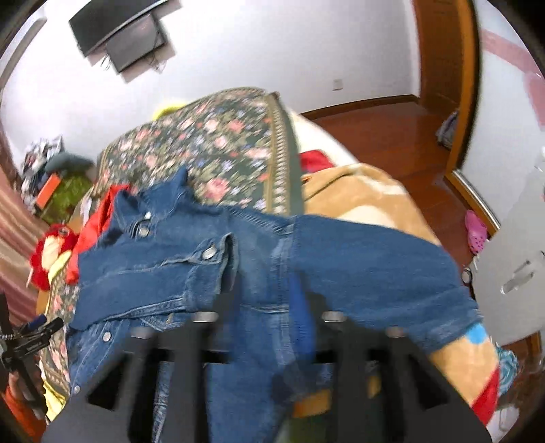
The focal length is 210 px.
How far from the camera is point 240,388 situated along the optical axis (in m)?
0.132

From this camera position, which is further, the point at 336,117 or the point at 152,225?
the point at 336,117

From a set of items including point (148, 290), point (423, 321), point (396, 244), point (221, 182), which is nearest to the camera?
point (423, 321)

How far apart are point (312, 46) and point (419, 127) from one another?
3.252 ft

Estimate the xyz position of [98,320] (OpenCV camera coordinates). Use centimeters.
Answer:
(-27.1, 15.4, 23.2)

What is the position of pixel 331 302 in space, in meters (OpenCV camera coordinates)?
(0.065, 0.077, 0.192)

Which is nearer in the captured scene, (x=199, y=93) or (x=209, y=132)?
(x=209, y=132)

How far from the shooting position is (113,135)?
1.235 metres

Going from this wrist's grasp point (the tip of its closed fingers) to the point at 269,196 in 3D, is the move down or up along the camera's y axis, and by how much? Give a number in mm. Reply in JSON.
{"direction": "up", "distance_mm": 81}

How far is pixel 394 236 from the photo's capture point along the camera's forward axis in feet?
0.699

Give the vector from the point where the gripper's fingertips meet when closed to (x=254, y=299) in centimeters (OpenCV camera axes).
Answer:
(-1.3, 4.3, 8.5)

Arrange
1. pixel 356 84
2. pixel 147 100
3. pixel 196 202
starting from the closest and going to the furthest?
1. pixel 196 202
2. pixel 147 100
3. pixel 356 84

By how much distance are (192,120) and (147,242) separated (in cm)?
48.6

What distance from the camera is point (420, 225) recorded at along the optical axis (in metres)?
0.240

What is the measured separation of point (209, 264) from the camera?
0.240 m

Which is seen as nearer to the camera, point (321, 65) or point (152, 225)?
point (152, 225)

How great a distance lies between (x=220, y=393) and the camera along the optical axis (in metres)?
0.127

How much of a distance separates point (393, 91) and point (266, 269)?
204.7cm

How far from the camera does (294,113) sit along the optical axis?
0.589m

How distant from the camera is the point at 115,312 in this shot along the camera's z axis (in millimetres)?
235

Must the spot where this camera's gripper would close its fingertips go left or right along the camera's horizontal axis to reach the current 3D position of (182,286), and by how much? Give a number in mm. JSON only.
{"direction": "left", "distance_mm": 107}

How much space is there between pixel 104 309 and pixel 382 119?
185.4 cm

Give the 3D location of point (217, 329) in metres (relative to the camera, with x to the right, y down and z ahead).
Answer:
(-0.019, 0.041, 0.074)

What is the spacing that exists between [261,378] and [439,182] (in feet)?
4.047

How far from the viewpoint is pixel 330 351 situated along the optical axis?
6.2cm

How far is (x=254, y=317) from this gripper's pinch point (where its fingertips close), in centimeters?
9.0

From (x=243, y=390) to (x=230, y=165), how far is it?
1.236 ft
